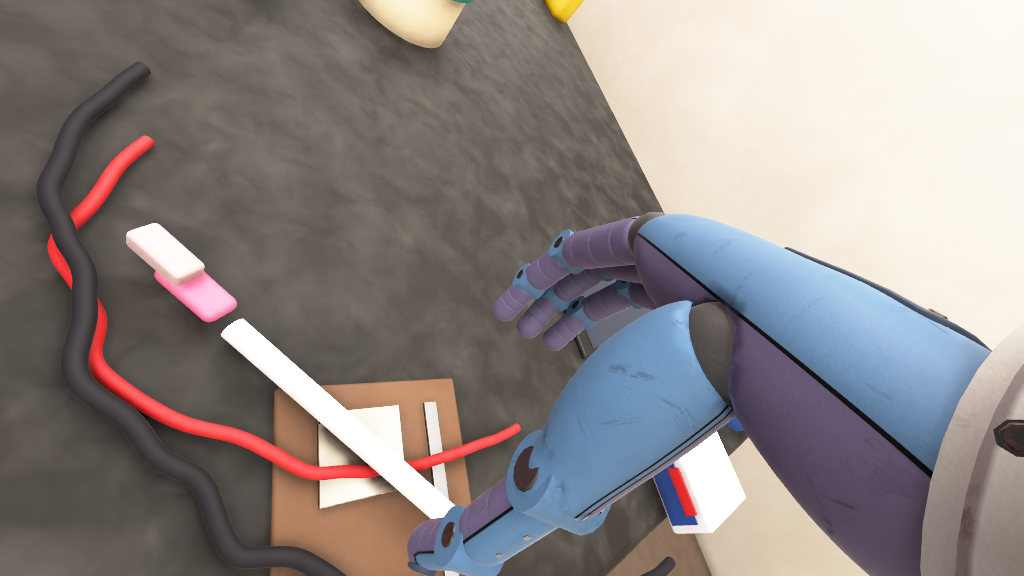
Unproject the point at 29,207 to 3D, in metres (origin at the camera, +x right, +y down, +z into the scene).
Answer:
(-0.284, -0.047, 0.231)

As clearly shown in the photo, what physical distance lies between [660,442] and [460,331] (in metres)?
0.32

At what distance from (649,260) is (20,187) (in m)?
0.36

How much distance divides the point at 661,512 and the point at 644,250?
45.7 centimetres

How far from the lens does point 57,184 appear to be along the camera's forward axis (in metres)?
0.23

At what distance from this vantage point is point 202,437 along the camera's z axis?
0.767 feet

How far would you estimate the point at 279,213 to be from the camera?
325 mm

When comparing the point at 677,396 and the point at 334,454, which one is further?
the point at 334,454

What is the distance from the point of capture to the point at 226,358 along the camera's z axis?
0.847ft

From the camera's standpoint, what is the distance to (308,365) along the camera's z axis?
28.8 centimetres

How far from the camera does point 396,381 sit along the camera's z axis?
31.9 cm

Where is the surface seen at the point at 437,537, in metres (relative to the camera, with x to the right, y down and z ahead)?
(-0.024, 0.079, 0.124)

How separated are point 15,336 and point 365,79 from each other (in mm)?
385

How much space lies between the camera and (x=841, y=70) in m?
1.21

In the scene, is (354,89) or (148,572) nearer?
(148,572)

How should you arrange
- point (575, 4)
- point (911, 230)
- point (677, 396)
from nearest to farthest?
point (677, 396), point (575, 4), point (911, 230)

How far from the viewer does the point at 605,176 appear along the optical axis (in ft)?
2.56

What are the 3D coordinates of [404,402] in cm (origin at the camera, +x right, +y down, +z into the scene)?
(-8.6, 9.2, 31.4)

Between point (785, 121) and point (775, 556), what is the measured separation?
150.9 centimetres

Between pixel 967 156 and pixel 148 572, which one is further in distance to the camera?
pixel 967 156

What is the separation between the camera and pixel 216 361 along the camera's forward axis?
0.834 ft

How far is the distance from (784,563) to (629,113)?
1819 millimetres

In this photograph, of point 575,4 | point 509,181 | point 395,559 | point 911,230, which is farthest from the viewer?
point 911,230
